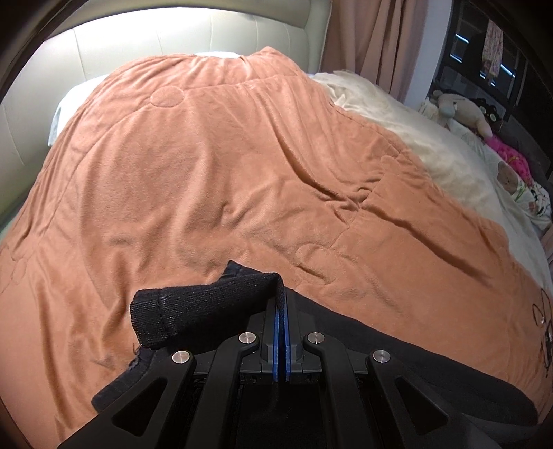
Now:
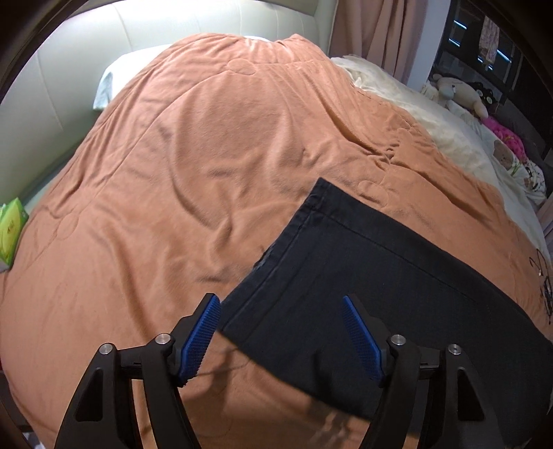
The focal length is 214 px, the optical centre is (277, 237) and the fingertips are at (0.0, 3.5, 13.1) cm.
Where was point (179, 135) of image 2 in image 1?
[85, 197]
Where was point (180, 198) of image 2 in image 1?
[86, 267]
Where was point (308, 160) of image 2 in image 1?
[229, 219]
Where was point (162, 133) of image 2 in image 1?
[76, 190]
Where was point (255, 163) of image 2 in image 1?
[159, 228]
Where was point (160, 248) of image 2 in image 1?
[68, 321]
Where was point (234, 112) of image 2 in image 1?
[140, 162]
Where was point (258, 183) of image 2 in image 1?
[161, 253]
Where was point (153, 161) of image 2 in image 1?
[71, 220]
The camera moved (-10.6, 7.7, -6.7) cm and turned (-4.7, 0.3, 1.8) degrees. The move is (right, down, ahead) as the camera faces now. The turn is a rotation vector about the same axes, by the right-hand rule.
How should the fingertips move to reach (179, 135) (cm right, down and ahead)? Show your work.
Same point in image 1: (85, 197)
Lens distortion: too large to triangulate
Estimated depth ≈ 24.3 cm
Right of the camera ≈ -13.1 cm
Down from the camera ≈ -13.6 cm
Offset = (right, down, depth) - fingertips = (-13.1, -13.6, 24.3) - (0.0, 3.5, 13.1) = (-13.1, -17.1, 11.2) cm
Is that point where the fingertips would close? no
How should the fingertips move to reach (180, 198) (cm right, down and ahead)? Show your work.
Same point in image 1: (86, 267)
Lens distortion: too large to triangulate
Estimated depth ≈ 24.3 cm
Right of the camera ≈ -12.0 cm
Down from the camera ≈ -4.8 cm
Offset = (right, down, depth) - fingertips = (-12.0, -4.8, 24.3) - (0.0, 3.5, 13.1) = (-12.0, -8.3, 11.2) cm
Is that point where the fingertips would close? no
